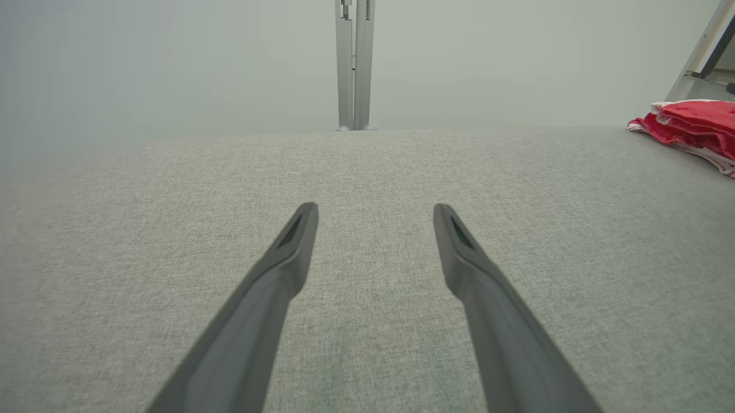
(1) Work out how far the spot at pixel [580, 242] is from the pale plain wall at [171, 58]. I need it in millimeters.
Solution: 707
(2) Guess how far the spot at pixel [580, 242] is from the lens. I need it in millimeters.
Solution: 200
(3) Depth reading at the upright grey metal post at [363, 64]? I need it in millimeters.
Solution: 612
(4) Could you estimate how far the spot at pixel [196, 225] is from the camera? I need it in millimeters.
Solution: 202
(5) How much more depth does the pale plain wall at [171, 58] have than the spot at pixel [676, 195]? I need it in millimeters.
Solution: 278
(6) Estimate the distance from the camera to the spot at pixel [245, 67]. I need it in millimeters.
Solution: 571
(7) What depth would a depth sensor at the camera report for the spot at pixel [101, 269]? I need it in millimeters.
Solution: 169
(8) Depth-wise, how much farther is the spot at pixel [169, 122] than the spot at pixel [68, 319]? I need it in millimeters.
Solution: 464
